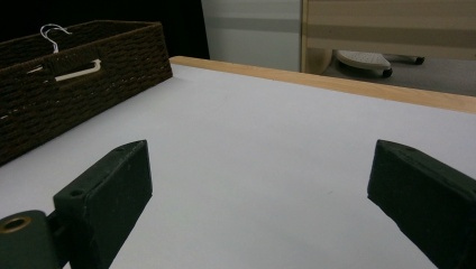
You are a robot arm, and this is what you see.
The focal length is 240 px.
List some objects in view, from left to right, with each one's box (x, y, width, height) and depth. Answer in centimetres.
brown wicker basket: [0, 20, 173, 146], 37.4 cm
white hanger: [28, 24, 73, 57], 43.7 cm
office chair base: [336, 50, 57, 27], 171.5 cm

